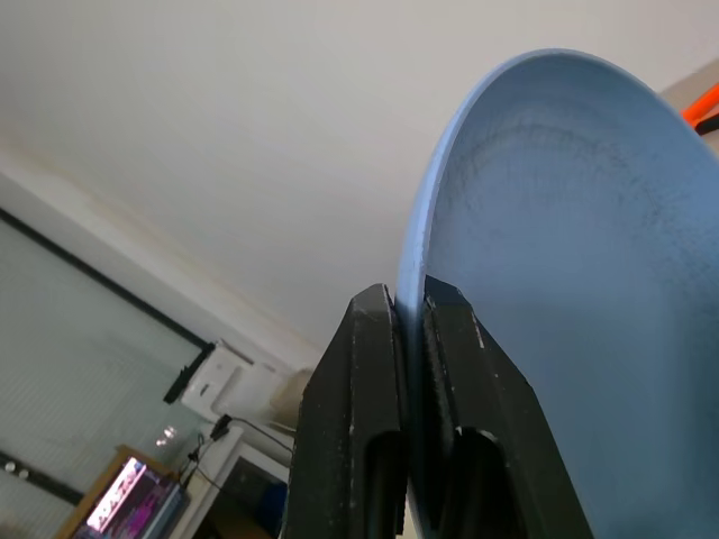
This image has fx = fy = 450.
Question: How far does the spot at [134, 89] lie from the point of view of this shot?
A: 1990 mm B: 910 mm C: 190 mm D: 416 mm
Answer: B

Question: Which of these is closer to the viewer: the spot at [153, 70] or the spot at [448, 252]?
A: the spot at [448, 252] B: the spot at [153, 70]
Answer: A

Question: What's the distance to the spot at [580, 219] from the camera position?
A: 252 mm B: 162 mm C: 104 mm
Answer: B

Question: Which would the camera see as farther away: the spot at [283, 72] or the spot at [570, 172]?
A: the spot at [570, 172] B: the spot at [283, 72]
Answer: B

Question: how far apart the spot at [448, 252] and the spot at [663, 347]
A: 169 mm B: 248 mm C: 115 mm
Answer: C

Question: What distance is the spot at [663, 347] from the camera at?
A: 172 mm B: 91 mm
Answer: A

